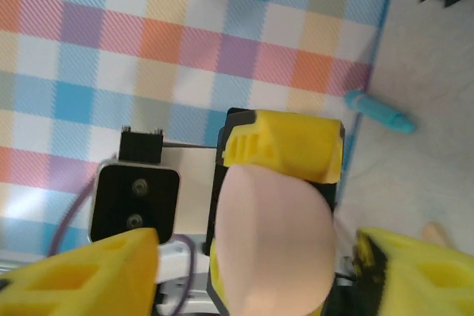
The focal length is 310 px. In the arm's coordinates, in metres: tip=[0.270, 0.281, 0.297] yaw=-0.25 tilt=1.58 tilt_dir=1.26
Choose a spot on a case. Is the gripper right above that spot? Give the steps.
Case: at (274, 245)
Where the gripper would land: (255, 244)
Gap right in the image ≈ 0.013 m
Gap up in the image ≈ -0.013 m
Image right, in the arm's axes = (cos(yaw), sin(yaw)) = (cos(-0.25), sin(-0.25)) = (0.969, -0.247)
Image up, in the arm's axes = (-sin(yaw), cos(yaw)) = (0.247, 0.969)
Move = gap right × image right + gap up × image up = 0.013 × (0.969, -0.247) + (-0.013) × (0.247, 0.969) = (0.009, -0.016) m
Target = tip + move = (0.270, 0.281) + (0.009, -0.016) = (0.279, 0.265) m
Distance to move = √(0.009² + (-0.016)²) = 0.018 m
Lined up (within 0.02 m)? 0.018 < 0.02, so yes
